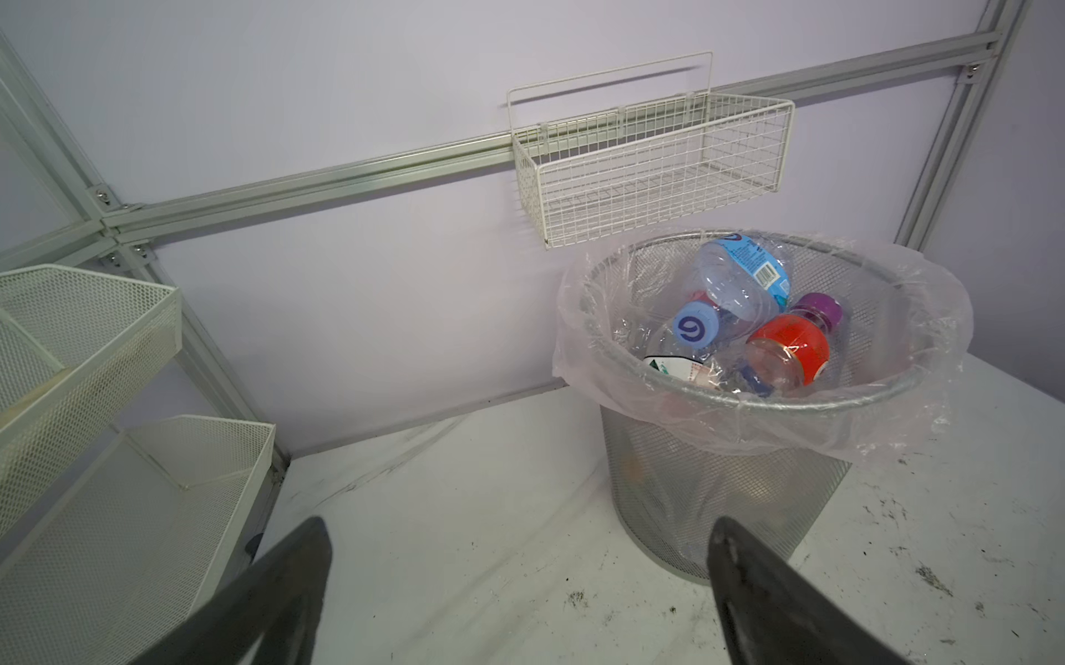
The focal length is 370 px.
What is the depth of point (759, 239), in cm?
40.9
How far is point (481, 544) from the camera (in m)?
0.476
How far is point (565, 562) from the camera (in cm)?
44.3
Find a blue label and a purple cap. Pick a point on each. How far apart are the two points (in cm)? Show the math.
Blue label: pixel (760, 264), depth ≈ 35.5 cm
Purple cap: pixel (818, 303), depth ≈ 30.8 cm
Offset in the image plane ≈ 4.2 cm
Depth offset = 35.5 − 30.8 = 4.7 cm
Distance = √(offset in the image plane² + depth offset²) = √(4.2² + 4.7²) = 6.3 cm
